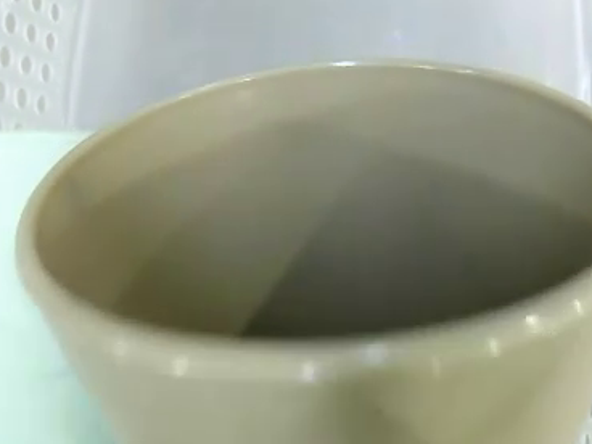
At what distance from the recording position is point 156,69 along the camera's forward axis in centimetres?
22.0

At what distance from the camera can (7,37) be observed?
0.175 metres

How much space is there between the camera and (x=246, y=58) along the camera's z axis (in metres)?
0.215

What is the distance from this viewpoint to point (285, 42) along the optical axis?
0.214m

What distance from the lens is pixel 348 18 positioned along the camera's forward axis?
0.212 metres

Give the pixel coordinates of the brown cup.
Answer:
[341,361]

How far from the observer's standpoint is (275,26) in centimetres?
21.6

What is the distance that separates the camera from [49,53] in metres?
0.200

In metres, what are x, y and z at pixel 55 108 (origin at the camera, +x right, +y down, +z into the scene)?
(-0.092, -0.045, 0.210)

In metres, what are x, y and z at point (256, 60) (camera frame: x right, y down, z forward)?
(-0.015, -0.061, 0.214)

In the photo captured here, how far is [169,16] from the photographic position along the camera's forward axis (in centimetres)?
22.3
